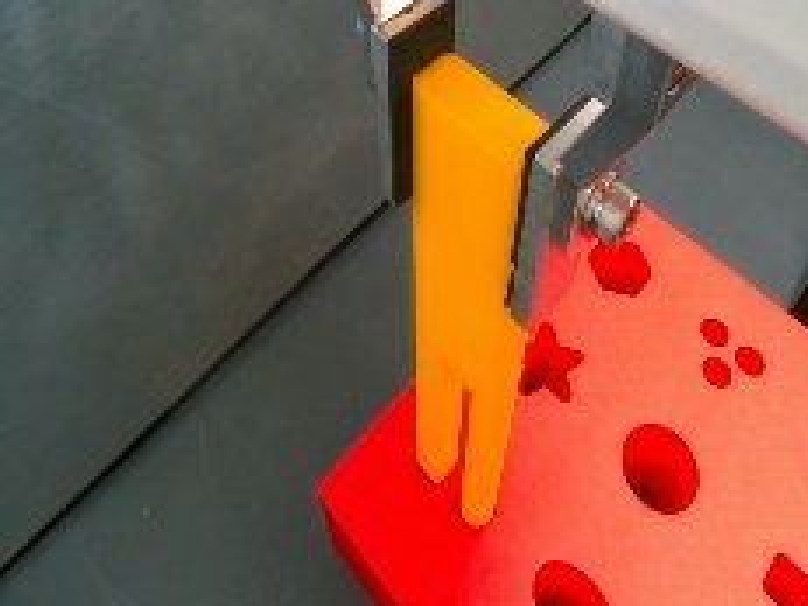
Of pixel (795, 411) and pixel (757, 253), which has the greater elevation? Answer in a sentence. The one that's higher is pixel (795, 411).
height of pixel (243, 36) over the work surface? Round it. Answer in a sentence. Relative to the work surface, the height of pixel (243, 36) is 4 inches.
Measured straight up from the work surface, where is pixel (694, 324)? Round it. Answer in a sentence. Relative to the work surface, the height of pixel (694, 324) is 2 inches.
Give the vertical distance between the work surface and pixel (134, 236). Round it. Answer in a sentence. Pixel (134, 236) is 2 inches above the work surface.
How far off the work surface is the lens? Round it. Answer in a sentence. The lens's height over the work surface is 11 inches.
